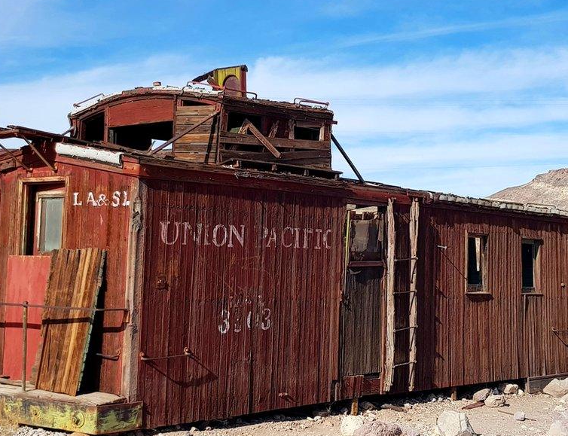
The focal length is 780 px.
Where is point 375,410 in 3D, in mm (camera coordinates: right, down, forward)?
(1496, 3143, 12768)

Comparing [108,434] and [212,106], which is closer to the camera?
[108,434]

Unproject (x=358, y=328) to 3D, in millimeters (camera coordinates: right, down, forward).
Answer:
(1203, 1780, 12530)

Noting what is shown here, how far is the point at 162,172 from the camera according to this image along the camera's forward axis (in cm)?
976

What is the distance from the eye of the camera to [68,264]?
10.0 metres

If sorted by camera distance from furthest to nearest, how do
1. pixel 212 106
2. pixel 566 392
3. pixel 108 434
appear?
pixel 566 392 → pixel 212 106 → pixel 108 434

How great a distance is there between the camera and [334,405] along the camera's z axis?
12505 millimetres

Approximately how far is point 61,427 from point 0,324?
8.54 ft

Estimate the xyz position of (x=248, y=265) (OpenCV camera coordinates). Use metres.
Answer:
(-0.50, 0.66, 10.83)

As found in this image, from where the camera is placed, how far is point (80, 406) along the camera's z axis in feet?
29.4

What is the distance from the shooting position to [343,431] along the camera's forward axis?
10770mm

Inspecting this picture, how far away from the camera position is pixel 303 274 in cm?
1159

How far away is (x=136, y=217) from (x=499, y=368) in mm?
8678

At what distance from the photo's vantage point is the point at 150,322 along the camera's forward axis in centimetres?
964

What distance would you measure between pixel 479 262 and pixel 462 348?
174 cm

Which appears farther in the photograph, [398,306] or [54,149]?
[398,306]

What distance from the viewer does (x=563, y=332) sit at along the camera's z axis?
54.7 feet

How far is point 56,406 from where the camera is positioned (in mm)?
9146

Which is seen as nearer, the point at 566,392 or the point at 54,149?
the point at 54,149

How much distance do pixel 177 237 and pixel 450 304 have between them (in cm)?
627

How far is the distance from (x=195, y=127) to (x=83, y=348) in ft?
13.4

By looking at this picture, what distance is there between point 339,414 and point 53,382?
4589 millimetres

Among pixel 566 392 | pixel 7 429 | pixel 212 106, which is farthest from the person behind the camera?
pixel 566 392
